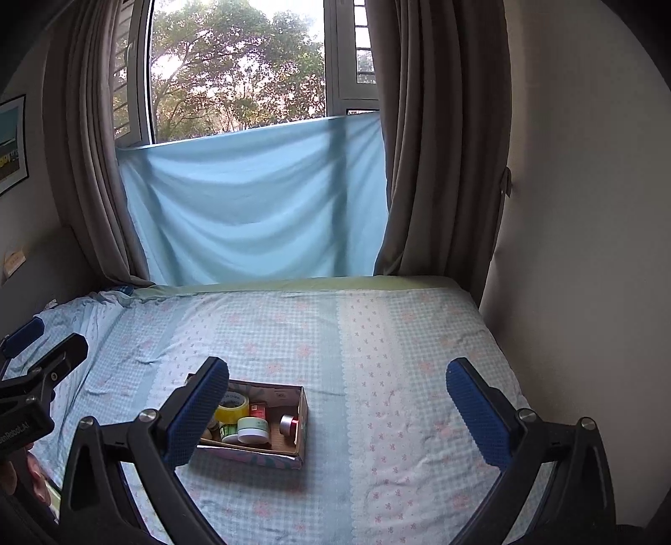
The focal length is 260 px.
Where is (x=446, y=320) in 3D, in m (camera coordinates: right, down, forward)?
(0.378, 0.115, 0.812)

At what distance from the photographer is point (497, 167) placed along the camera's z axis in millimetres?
722

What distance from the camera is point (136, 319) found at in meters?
0.848

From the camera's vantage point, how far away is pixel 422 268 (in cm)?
104.1

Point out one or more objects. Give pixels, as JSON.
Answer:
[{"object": "wall", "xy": [587, 251]}]

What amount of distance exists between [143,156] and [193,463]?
1.264 metres

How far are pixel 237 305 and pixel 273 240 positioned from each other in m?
0.384

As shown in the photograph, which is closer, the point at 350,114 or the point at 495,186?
the point at 495,186

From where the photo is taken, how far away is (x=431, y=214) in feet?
2.854

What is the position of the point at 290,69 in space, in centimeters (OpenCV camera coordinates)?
(-18.3, -88.7, 75.3)

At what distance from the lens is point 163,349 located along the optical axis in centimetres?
73.9

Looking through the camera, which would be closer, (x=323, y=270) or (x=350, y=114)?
(x=350, y=114)

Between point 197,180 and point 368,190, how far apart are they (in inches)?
30.19

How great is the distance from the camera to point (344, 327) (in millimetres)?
820

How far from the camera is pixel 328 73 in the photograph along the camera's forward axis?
0.749 meters

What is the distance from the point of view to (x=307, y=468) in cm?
47.6

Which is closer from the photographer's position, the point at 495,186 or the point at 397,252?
the point at 495,186

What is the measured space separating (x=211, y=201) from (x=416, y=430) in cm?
117.3
